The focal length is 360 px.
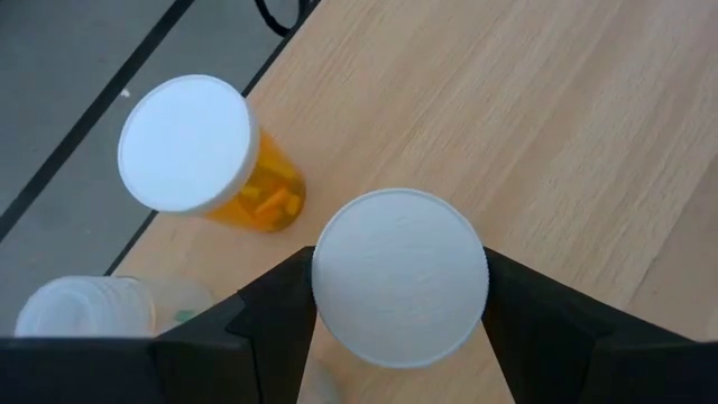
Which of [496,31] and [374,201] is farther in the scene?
[496,31]

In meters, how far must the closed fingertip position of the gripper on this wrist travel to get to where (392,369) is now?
0.059

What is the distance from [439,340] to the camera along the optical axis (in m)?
0.084

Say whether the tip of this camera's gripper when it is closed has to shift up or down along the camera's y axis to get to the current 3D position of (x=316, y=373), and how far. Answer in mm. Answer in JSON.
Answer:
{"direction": "down", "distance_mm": 48}

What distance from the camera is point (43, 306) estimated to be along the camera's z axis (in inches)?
4.21

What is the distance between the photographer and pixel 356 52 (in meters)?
0.180

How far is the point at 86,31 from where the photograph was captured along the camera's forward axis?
4.610 feet

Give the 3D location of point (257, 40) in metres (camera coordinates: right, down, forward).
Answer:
(-0.364, -0.574, 1.260)

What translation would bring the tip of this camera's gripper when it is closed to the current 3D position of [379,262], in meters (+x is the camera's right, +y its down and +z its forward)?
(-0.006, -0.005, -0.021)

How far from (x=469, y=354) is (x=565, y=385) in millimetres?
81

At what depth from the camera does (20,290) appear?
1187 millimetres

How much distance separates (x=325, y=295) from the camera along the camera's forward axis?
88 mm

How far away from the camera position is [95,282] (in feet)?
0.370

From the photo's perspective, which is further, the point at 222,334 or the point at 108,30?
the point at 108,30

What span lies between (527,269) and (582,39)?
0.434ft

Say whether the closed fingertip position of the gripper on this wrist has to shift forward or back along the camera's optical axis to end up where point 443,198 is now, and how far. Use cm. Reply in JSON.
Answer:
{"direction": "forward", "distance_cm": 4.8}

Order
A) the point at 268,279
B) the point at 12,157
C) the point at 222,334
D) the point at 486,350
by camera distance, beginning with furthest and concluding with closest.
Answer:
the point at 12,157 > the point at 486,350 > the point at 268,279 > the point at 222,334

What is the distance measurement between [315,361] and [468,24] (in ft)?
0.556

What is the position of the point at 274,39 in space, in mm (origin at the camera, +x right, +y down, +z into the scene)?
(-302, -572, 1247)

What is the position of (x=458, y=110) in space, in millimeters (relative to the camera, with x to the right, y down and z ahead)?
(44, -43, 166)

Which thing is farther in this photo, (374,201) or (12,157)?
(12,157)

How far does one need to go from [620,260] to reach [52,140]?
5.632 feet

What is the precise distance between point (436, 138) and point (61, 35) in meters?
1.872

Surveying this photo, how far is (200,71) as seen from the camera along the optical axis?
1269mm

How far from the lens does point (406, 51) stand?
0.176m

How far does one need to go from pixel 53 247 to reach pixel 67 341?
5.077ft

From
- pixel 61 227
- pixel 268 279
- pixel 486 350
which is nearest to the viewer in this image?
pixel 268 279
